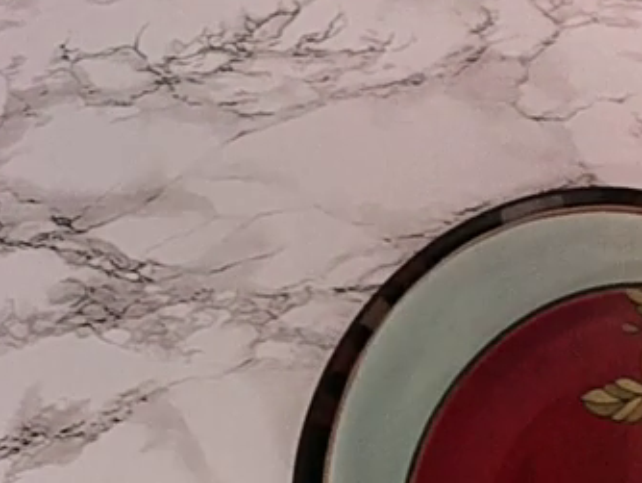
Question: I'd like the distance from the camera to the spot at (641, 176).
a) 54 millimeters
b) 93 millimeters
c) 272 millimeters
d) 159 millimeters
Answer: c

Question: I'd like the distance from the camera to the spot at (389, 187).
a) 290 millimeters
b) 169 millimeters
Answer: a

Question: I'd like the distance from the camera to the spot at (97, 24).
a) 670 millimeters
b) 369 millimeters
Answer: b

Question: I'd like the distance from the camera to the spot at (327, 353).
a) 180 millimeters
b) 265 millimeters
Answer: b

